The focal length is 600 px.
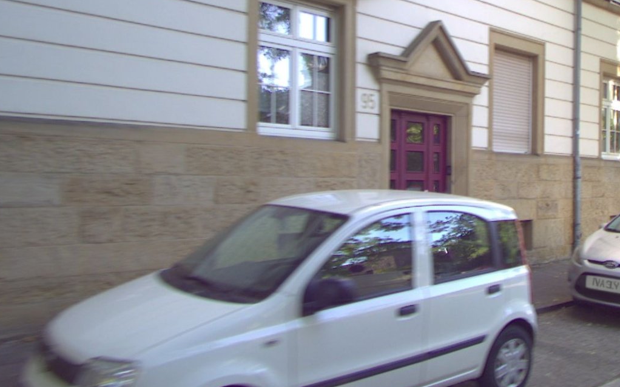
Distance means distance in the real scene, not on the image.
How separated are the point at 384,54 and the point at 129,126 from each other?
339cm

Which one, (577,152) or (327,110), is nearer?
(327,110)

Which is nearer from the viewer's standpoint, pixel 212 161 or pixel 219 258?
pixel 219 258

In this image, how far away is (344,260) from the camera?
4.66m

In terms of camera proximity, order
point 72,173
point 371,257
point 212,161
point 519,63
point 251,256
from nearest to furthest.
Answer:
point 251,256
point 371,257
point 72,173
point 212,161
point 519,63

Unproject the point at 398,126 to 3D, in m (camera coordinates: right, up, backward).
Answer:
(1.31, 0.94, -8.76)

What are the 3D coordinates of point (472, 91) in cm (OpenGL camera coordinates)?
(254, 154, -912)

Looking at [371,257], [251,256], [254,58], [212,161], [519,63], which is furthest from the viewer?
[519,63]

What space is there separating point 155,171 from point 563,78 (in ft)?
25.4

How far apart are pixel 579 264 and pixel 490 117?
131 inches

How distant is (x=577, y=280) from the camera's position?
6.68 m

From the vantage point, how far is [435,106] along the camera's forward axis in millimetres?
8906

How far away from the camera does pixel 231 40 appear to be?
23.1 feet

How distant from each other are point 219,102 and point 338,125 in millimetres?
1760

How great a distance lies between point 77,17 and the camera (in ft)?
20.3

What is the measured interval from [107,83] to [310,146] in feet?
7.83

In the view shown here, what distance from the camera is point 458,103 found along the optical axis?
9.09 metres

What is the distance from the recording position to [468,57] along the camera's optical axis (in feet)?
30.2

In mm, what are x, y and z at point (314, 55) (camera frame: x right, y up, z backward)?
(83, 1737, -7935)

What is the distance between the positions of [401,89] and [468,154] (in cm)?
163

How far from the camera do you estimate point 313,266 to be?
4804 millimetres

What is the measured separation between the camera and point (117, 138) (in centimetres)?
633

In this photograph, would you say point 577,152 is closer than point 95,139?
No
